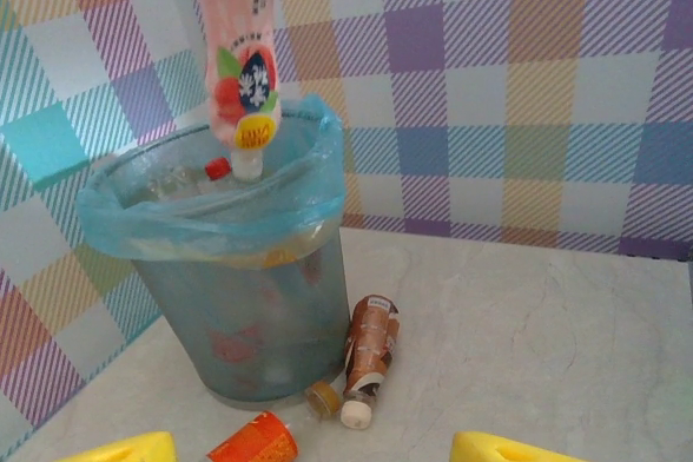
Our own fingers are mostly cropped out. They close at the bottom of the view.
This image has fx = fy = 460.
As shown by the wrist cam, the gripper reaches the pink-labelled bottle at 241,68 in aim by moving up.
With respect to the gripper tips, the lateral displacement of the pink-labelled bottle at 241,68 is 54 mm left.
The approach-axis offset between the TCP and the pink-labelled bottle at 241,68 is 334 mm.
